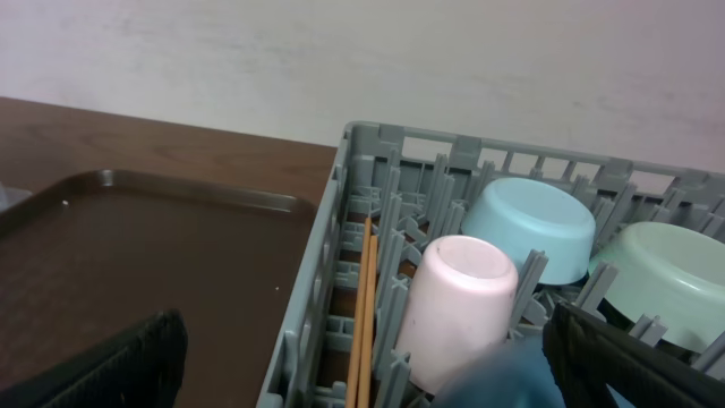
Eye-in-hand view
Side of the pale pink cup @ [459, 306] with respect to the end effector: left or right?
right

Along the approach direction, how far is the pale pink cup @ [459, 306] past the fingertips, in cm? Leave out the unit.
9.2

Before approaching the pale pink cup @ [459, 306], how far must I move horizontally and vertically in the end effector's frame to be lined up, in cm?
5.6 to the right / 6.8 down

